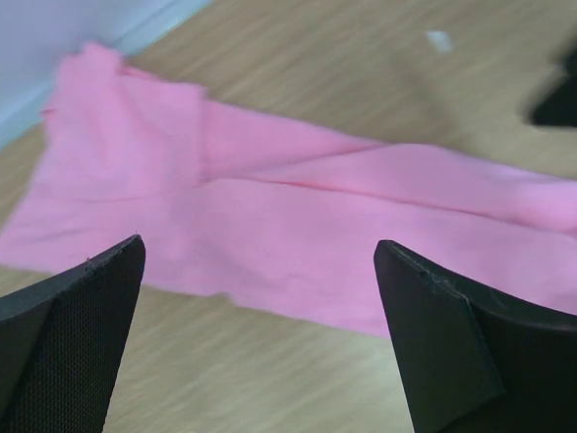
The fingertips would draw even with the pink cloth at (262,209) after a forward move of 168 mm.
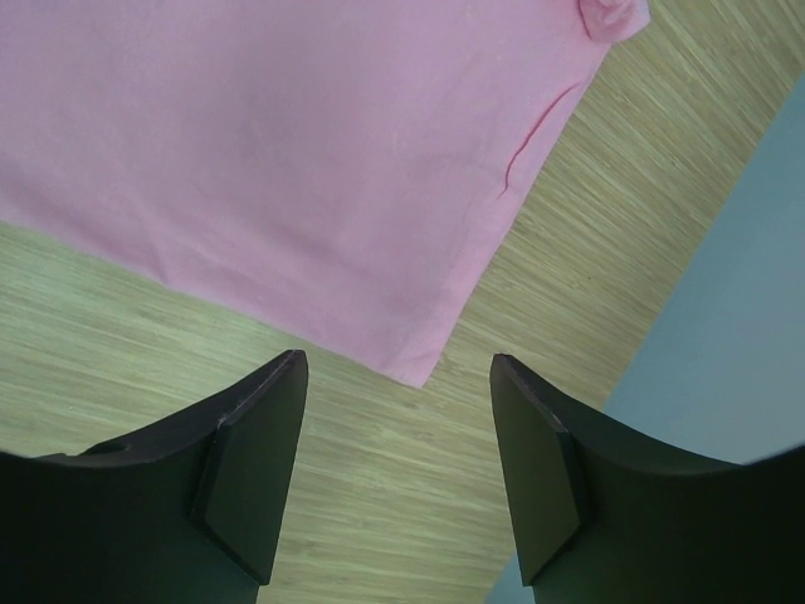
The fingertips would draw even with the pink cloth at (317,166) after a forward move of 118 mm.
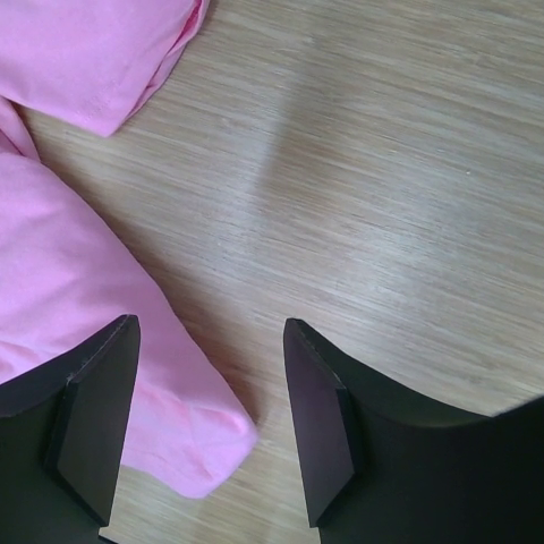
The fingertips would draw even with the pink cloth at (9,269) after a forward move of 85 mm.
